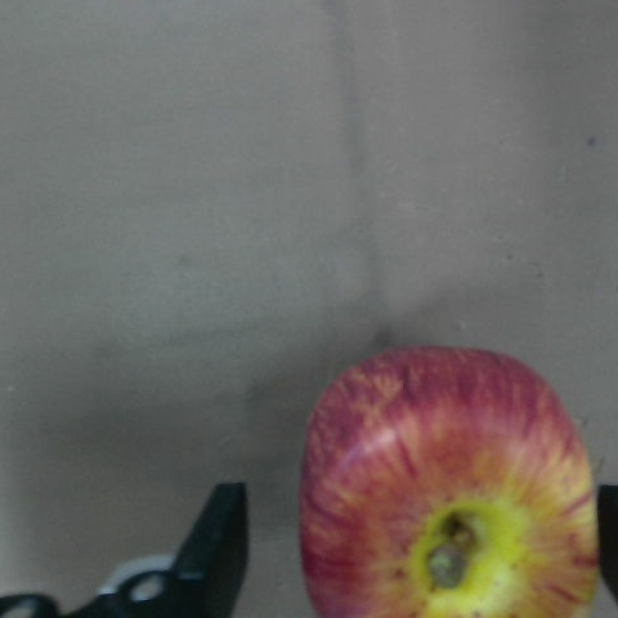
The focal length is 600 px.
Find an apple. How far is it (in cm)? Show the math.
Location: (447, 492)
Opposite edges: (301, 482), (591, 482)
Span in the image = 591 - 301 = 290 px
Actual span ≈ 6.3 cm
Depth = focal length · actual span / span in the image = 600 · 6.3 / 290 = 13.0 cm
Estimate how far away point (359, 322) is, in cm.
18.1
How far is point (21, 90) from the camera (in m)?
0.172
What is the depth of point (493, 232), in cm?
17.9
